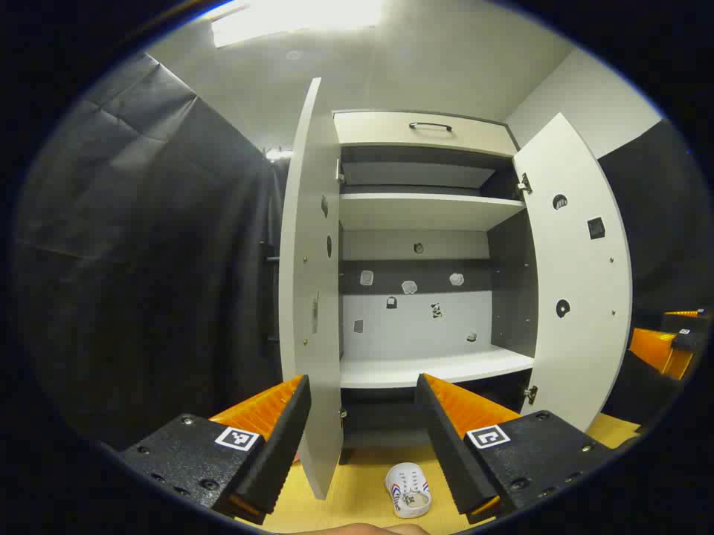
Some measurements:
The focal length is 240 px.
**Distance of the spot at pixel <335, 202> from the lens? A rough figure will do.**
About 44cm.

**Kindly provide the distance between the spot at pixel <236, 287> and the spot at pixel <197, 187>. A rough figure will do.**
About 43cm.

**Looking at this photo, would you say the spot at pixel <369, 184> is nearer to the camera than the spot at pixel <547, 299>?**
No.

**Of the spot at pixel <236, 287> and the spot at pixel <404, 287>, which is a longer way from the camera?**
The spot at pixel <236, 287>.

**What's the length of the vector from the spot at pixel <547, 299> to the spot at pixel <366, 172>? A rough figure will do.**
About 61cm.

